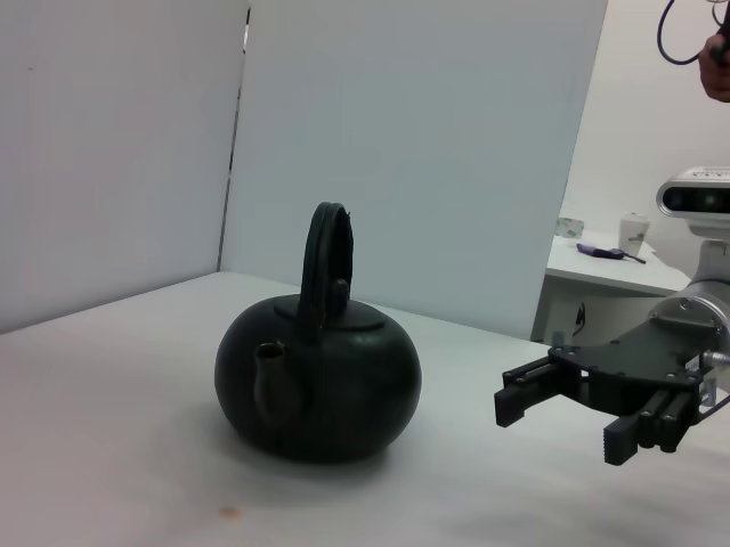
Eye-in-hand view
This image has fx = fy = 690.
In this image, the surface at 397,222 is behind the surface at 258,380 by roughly 18.0 inches.
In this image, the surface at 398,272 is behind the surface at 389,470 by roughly 15.8 inches.
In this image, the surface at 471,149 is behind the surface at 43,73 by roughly 9.2 inches.
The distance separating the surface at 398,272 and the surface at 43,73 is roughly 17.3 inches.
